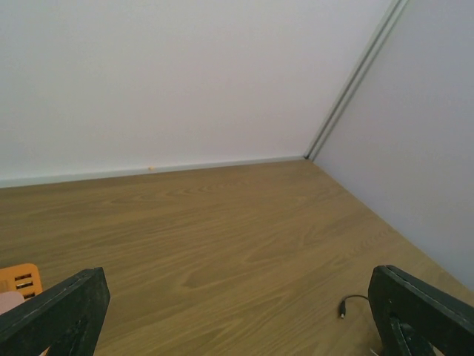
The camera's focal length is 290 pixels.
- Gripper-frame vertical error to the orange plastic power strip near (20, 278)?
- down by 12.9 cm
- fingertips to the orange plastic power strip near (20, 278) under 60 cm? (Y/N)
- Y
